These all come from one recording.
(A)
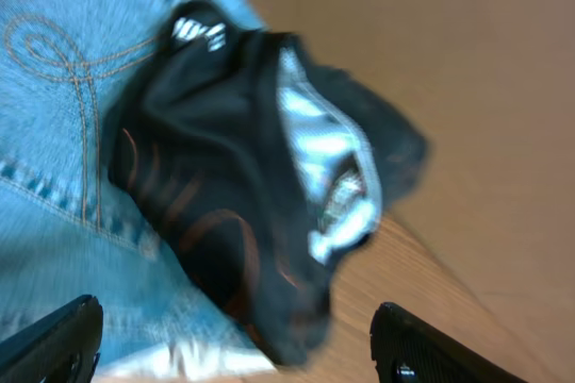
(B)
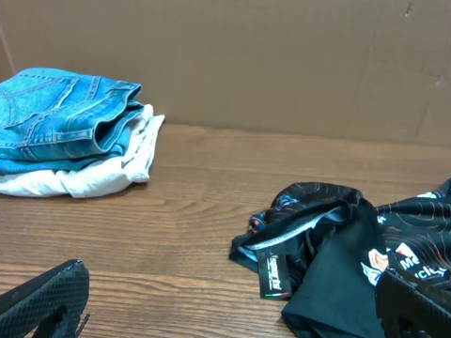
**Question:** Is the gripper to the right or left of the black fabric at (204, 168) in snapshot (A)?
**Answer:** right

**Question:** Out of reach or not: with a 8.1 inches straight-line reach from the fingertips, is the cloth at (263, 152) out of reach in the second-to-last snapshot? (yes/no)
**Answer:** no

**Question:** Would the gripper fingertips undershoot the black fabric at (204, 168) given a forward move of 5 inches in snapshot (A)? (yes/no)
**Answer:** no

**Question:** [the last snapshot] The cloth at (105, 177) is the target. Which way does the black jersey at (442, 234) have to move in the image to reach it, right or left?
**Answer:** left

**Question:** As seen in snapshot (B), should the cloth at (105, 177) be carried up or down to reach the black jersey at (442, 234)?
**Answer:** down

